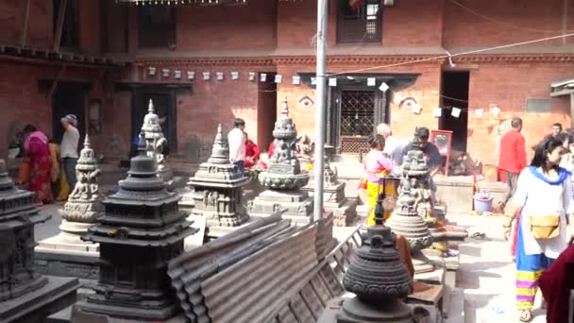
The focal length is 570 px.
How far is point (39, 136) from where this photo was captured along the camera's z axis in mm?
12781

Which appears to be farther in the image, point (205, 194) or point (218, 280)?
point (205, 194)

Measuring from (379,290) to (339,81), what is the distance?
13544 mm

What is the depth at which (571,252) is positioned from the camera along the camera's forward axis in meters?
3.24

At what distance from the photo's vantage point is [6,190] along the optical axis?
5027 mm

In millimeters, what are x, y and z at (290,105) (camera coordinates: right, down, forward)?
(98, -1673, 16891)

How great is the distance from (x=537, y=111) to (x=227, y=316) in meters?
13.0

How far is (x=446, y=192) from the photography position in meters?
14.2

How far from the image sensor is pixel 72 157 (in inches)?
529

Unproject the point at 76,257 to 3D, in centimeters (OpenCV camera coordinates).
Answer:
(-261, 119, 705)

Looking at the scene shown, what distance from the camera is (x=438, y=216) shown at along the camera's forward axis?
9.38m

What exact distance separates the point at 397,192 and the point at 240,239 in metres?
3.96

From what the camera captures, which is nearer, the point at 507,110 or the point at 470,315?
the point at 470,315

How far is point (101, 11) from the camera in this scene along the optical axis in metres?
19.3

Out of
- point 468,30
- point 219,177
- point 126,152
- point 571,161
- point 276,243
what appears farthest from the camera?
point 126,152

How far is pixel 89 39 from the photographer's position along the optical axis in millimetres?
18750

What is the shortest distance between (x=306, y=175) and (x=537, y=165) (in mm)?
3920

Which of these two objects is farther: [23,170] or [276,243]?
[23,170]

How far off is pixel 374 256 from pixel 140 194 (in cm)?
207

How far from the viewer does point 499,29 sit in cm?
1553

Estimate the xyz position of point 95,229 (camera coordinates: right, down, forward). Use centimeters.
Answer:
(-149, 53, 443)

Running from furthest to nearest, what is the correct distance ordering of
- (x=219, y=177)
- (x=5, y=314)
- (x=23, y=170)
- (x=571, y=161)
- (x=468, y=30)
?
(x=468, y=30) → (x=23, y=170) → (x=571, y=161) → (x=219, y=177) → (x=5, y=314)

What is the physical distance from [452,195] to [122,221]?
11217 millimetres
